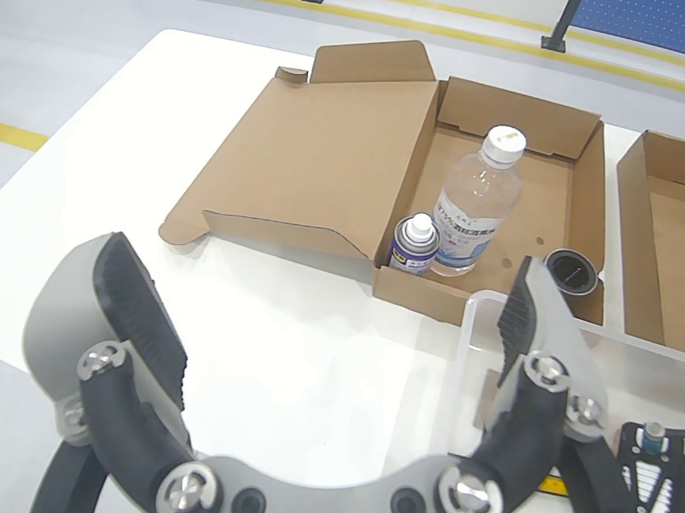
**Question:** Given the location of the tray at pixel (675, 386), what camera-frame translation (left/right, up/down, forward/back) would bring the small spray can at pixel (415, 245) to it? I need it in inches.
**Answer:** right: 9.3, then down: 5.0, then back: 0.7

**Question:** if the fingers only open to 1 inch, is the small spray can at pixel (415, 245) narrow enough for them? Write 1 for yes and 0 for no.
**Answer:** 0

